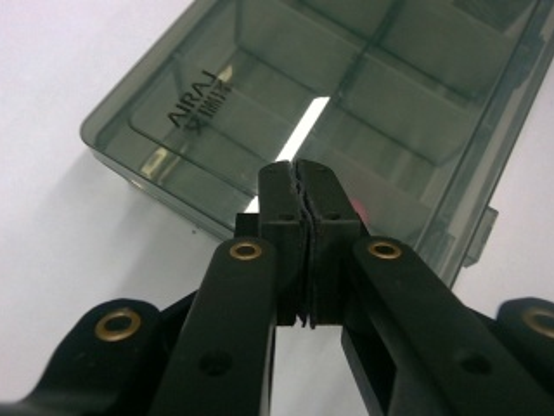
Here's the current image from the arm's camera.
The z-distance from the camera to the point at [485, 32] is 177 mm.
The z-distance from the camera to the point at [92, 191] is 172 mm.
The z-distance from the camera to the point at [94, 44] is 195 mm.
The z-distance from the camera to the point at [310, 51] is 177 mm.
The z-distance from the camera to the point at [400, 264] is 73 mm.
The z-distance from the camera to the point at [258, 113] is 152 mm.
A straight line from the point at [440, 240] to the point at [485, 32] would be 108 mm long.
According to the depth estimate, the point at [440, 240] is 140 mm from the camera.
